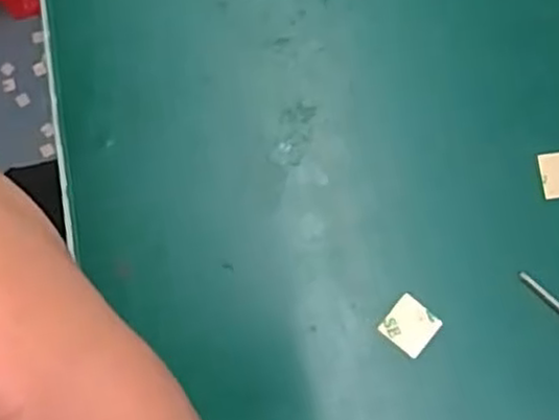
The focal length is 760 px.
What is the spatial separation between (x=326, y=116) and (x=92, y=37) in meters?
0.09

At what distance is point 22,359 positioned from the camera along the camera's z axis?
3.68 inches

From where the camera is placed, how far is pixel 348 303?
0.809ft

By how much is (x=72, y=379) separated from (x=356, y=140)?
0.18 m

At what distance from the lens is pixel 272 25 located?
0.26m

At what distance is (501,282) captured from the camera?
0.812ft

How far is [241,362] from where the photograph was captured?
0.24 m

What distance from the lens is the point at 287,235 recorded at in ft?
0.82

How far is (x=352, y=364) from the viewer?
24.4cm

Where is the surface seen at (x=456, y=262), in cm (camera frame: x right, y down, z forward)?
(5.8, 1.7, 24.9)

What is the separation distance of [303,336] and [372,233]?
41mm

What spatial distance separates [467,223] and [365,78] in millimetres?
60

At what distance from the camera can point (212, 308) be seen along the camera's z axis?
246mm

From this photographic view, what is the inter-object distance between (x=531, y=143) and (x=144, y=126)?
130mm

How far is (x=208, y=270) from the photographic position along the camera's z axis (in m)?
0.25

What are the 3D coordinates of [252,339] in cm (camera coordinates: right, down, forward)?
(-0.9, 4.2, 24.5)

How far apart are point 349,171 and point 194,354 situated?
0.259ft

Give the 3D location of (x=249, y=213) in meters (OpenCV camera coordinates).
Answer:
(-0.010, 0.001, 0.251)
